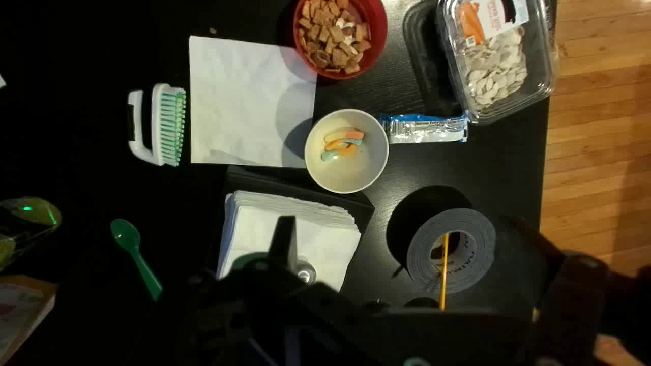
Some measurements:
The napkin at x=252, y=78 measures 16.7 centimeters across.
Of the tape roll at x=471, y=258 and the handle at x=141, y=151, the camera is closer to the handle.
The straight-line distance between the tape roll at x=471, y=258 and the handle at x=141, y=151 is 52.7 centimeters.
